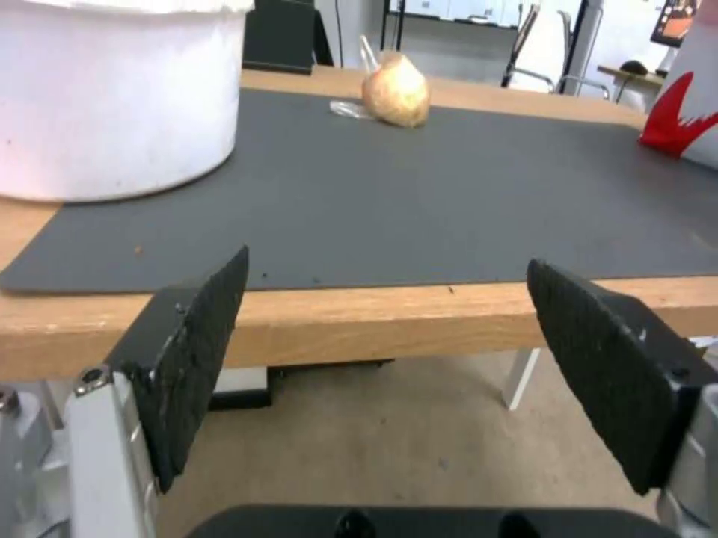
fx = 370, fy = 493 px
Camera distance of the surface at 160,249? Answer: It's 21.7 cm away.
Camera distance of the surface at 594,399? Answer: It's 9.3 cm away.
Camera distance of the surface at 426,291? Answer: It's 22.6 cm away.
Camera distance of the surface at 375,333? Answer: It's 21.0 cm away.
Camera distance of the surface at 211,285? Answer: It's 10.4 cm away.
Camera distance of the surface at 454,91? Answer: It's 70.2 cm away.
